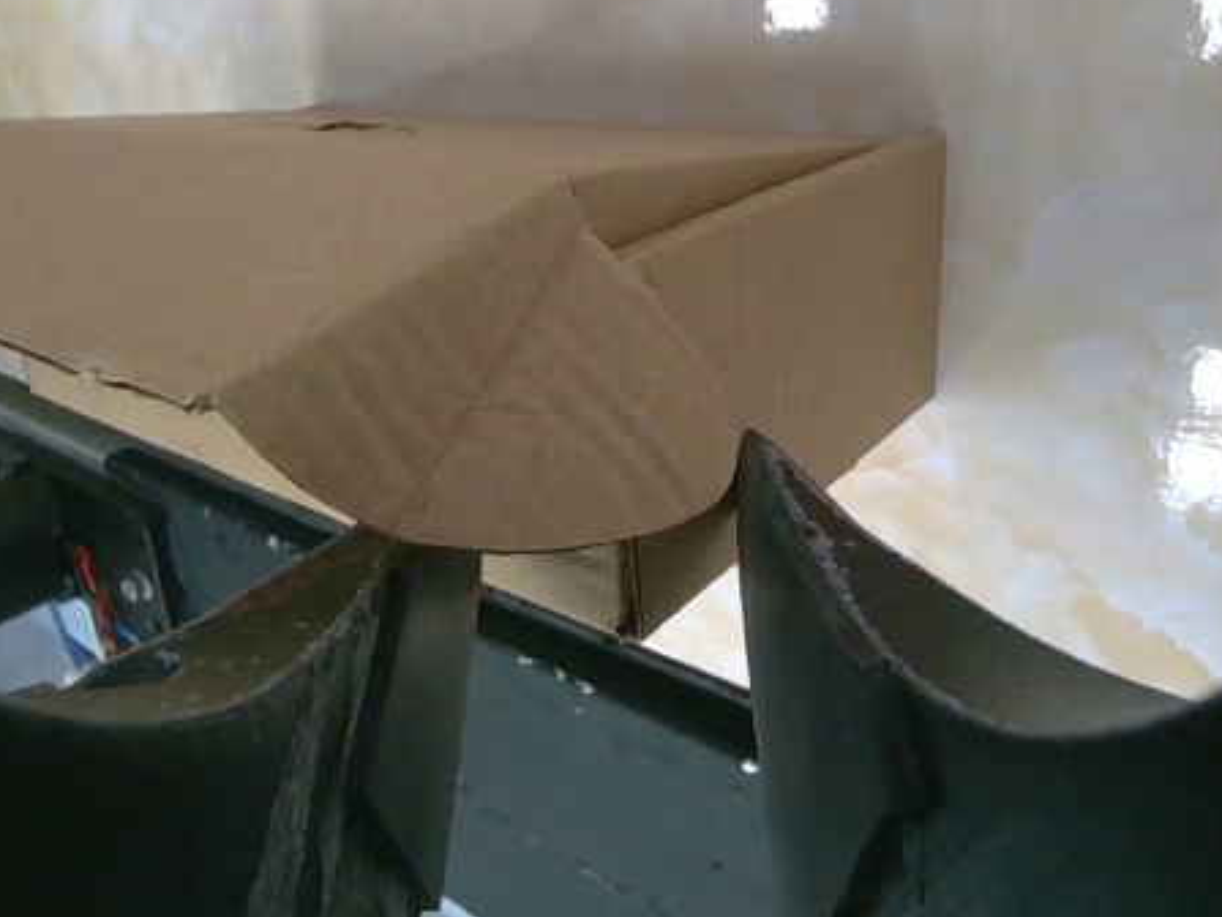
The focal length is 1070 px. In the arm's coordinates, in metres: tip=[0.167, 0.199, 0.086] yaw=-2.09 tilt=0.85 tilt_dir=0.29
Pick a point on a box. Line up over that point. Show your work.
Box: pixel (315, 252)
Going straight down, the gripper lands at: (873, 320)
Offset right in the image ≈ -0.014 m
Offset up in the image ≈ 0.035 m
Image right, in the arm's axes = (cos(yaw), sin(yaw)) = (cos(-2.09), sin(-2.09)) = (-0.496, -0.868)
Image up, in the arm's axes = (-sin(yaw), cos(yaw)) = (0.868, -0.496)
Move = offset right × image right + offset up × image up = -0.014 × (-0.496, -0.868) + 0.035 × (0.868, -0.496) = (0.037, -0.005) m
Target = tip + move = (0.167, 0.199) + (0.037, -0.005) = (0.204, 0.194) m
Length of the move = √(0.037² + (-0.005)²) = 0.037 m
Lined up to begin with (within 0.02 m)? 0.037 ≥ 0.02, so no
